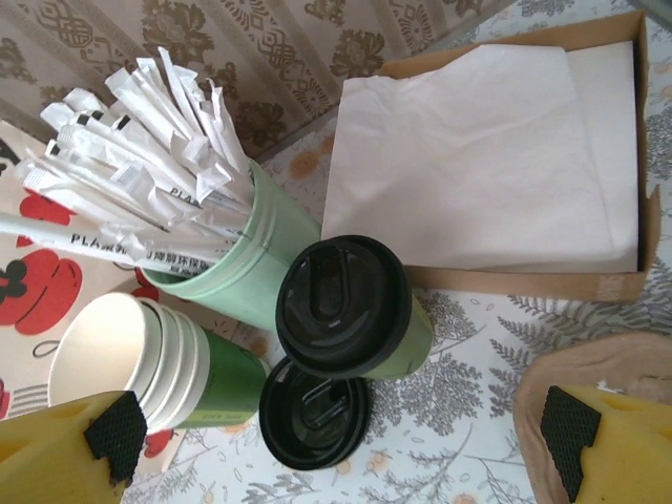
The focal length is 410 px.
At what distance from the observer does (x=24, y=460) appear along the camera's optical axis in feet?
0.204

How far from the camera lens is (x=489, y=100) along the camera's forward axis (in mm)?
336

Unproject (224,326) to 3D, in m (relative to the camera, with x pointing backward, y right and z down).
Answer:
(-0.423, -0.119, 0.077)

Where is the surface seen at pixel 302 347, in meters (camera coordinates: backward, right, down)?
(-0.233, -0.020, 0.054)

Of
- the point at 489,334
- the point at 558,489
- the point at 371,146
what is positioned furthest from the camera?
the point at 371,146

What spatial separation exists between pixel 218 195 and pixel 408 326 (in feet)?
0.433

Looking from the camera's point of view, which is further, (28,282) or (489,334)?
(489,334)

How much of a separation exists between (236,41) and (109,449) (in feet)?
1.414

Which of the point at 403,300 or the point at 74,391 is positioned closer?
the point at 403,300

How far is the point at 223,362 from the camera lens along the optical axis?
0.314 metres

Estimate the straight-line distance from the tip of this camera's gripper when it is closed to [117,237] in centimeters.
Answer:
15.5

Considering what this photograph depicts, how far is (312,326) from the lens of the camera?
236 millimetres

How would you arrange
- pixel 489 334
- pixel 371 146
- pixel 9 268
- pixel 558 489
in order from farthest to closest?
1. pixel 371 146
2. pixel 489 334
3. pixel 9 268
4. pixel 558 489

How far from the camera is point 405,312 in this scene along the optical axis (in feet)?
0.745

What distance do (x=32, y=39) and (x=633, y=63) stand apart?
50.8 cm

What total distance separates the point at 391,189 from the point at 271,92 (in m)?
0.223

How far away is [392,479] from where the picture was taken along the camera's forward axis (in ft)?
0.972

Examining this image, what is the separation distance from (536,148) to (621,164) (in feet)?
0.184

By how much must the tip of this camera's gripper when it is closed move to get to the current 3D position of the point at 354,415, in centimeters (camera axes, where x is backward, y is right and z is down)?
(-20.3, 1.0, 8.3)

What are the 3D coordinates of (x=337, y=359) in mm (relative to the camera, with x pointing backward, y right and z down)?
(-225, -1, 59)

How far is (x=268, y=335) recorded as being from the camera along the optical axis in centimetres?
39.8

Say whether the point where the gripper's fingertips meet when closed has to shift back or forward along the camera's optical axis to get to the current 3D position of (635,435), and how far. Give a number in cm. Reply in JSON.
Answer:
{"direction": "back", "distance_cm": 2.6}

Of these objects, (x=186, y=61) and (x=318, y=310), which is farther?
(x=186, y=61)

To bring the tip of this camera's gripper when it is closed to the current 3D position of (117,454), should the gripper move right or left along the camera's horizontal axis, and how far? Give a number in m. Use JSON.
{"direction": "left", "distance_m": 0.047}

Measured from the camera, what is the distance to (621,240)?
0.256 metres

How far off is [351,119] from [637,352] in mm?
275

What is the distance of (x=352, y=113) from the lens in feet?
1.216
